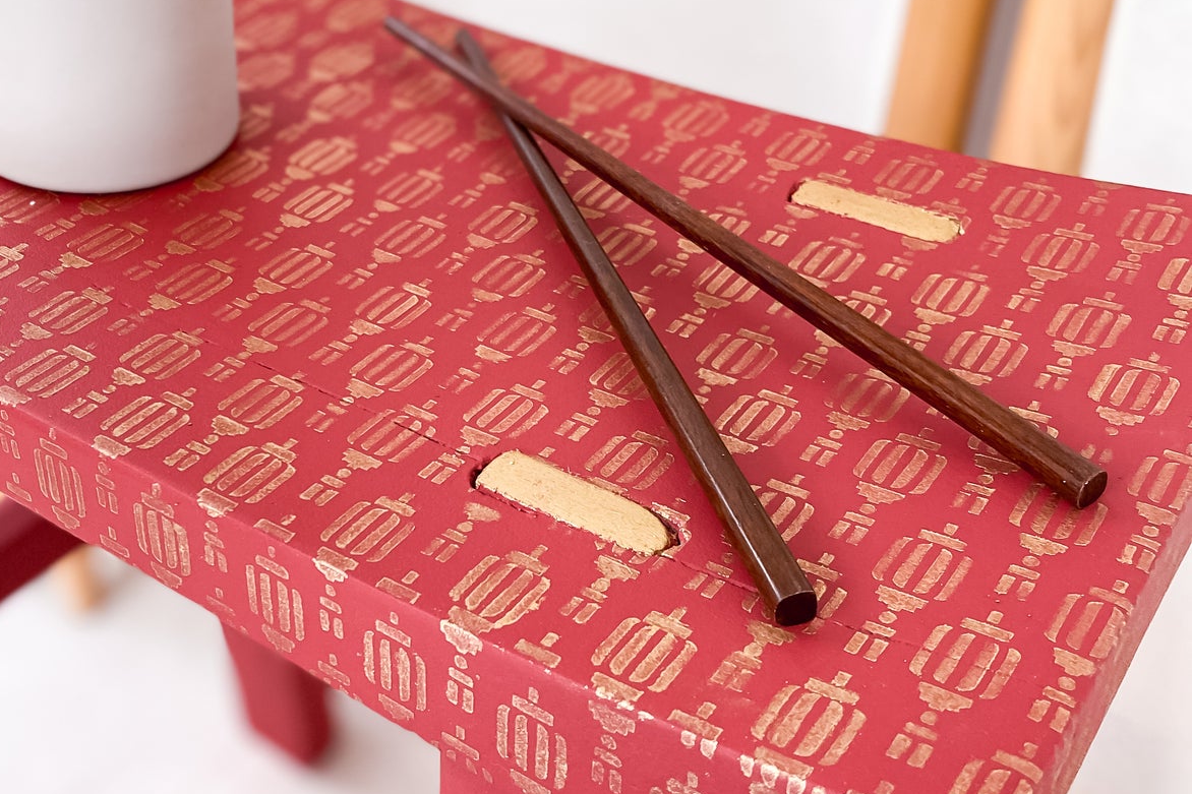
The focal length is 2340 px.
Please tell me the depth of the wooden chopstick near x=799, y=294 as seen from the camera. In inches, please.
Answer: Roughly 24.9 inches from the viewpoint.
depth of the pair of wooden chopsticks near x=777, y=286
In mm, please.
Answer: Close to 638 millimeters.
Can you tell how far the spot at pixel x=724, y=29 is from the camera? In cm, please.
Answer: Roughly 94.6 centimeters from the viewpoint.
